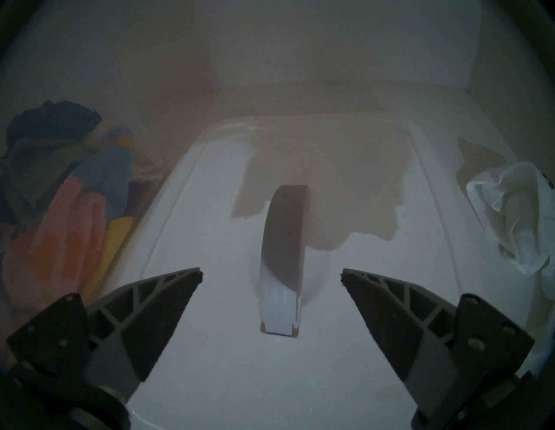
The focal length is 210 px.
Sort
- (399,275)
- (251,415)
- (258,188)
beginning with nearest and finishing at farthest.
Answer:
(251,415) < (399,275) < (258,188)

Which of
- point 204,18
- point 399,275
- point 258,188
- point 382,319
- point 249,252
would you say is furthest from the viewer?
point 204,18

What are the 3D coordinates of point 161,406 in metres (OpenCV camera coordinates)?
(-0.081, 0.140, 0.120)

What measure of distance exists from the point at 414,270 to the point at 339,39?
35.8 centimetres

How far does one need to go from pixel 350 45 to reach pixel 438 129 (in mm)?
197

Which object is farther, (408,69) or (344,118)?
(408,69)

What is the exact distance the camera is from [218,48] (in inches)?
13.45

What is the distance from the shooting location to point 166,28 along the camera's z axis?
0.313 meters

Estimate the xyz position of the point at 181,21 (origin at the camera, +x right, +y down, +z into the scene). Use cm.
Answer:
(-16.1, -32.8, 30.2)

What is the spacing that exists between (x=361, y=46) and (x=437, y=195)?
28.2 cm

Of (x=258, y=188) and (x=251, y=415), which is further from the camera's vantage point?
(x=258, y=188)

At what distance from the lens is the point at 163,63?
1.213 ft

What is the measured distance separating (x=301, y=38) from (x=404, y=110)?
7.94 inches

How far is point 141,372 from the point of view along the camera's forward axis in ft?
0.187

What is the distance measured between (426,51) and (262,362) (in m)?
0.476

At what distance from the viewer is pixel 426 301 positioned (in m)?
0.065

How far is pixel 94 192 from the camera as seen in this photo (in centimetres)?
17.3

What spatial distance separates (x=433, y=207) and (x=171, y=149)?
33.9 cm

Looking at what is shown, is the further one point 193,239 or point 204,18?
point 204,18

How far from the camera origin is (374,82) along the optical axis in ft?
1.123

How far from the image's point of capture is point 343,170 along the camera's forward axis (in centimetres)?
22.3

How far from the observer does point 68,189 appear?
0.148 m

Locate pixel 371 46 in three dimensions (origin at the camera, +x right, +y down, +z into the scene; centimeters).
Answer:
(15.8, -27.0, 30.0)
